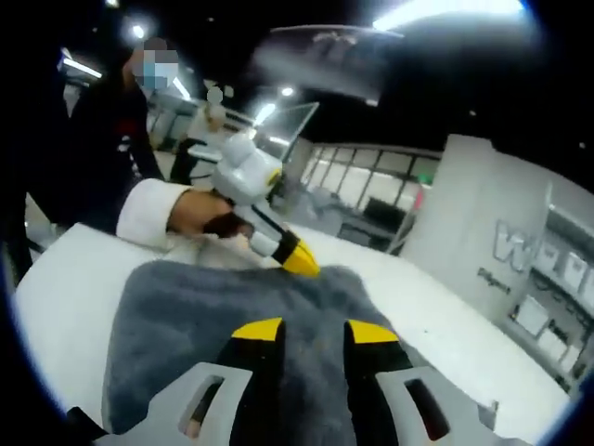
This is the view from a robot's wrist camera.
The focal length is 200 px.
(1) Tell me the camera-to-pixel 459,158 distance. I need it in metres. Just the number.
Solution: 1.78
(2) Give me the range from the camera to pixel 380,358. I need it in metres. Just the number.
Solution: 0.07
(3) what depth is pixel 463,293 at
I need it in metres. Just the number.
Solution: 1.53
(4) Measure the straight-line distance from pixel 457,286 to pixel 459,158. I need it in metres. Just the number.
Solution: 1.51
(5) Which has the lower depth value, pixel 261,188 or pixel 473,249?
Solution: pixel 261,188
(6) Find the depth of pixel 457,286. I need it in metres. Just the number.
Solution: 1.61
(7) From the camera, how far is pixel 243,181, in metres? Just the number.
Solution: 0.24
